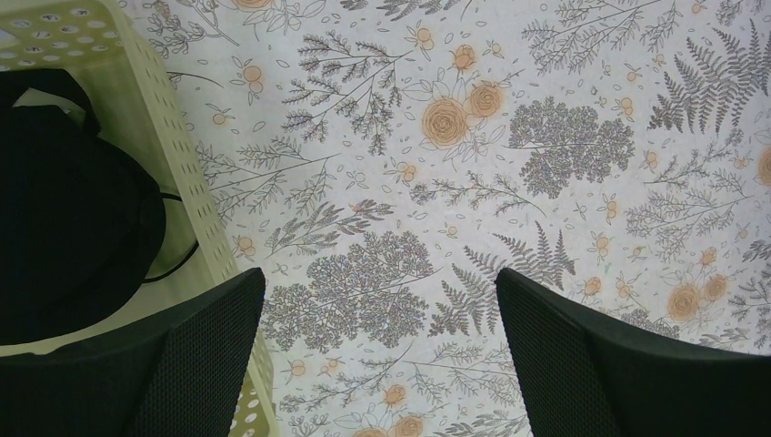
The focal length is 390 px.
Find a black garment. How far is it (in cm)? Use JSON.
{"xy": [84, 214], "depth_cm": 23.8}
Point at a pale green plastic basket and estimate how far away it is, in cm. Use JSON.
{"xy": [73, 35], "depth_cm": 23.2}
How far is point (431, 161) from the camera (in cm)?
33.2
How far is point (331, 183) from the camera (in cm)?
31.9
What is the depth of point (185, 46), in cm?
28.2
